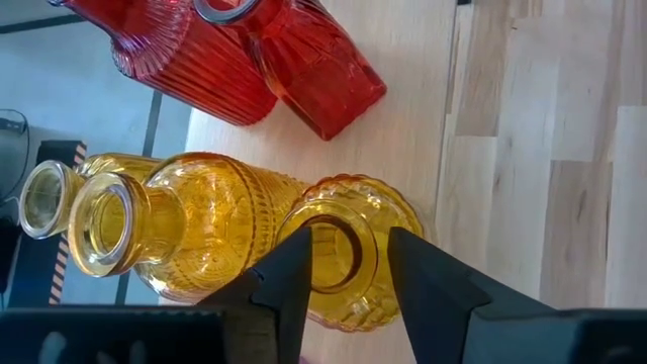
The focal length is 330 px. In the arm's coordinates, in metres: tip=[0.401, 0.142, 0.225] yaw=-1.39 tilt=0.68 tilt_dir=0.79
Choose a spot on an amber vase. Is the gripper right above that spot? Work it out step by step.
Amber vase: at (348, 248)
Going straight down, the gripper lands at: (355, 242)
Offset right in the picture: about 0.001 m
Offset up in the picture: about -0.002 m
Picture right, in the arm's axes = (cos(yaw), sin(yaw)) = (cos(-1.39), sin(-1.39)) = (0.180, -0.984)
Picture up, in the arm's axes = (-sin(yaw), cos(yaw)) = (0.984, 0.180)
Move = offset right * picture right + offset up * picture up = 0.001 * (0.180, -0.984) + (-0.002) * (0.984, 0.180) = (-0.002, -0.001) m
Goal = tip + move = (0.401, 0.142) + (-0.002, -0.001) = (0.399, 0.141) m
Distance to move = sqrt((-0.002)^2 + (-0.001)^2) = 0.002 m
Lined up (within 0.02 m)? 0.002 < 0.02, so yes
